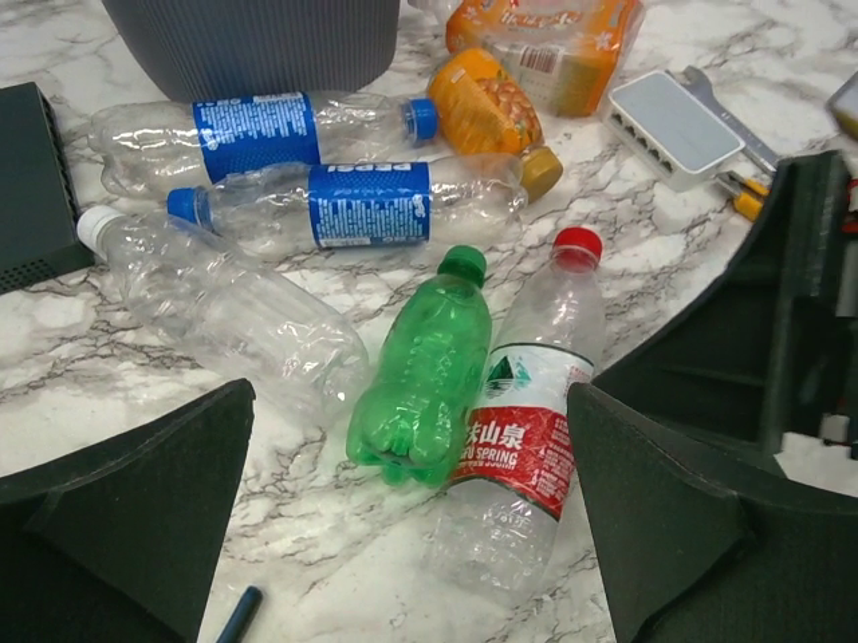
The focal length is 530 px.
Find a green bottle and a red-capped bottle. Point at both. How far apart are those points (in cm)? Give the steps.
Green bottle: at (406, 429), depth ≈ 25.7 cm
Red-capped bottle: at (492, 545), depth ≈ 25.0 cm
Gap across the image ≈ 6.9 cm
Depth gap = 25.7 - 25.0 = 0.7 cm
Straight-line distance = sqrt(gap across the image^2 + depth gap^2) = sqrt(6.9^2 + 0.7^2) = 6.9 cm
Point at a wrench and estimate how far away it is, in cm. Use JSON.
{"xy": [764, 157], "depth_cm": 44.3}
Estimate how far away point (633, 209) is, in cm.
41.4
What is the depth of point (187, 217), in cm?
34.2
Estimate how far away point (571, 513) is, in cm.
30.9
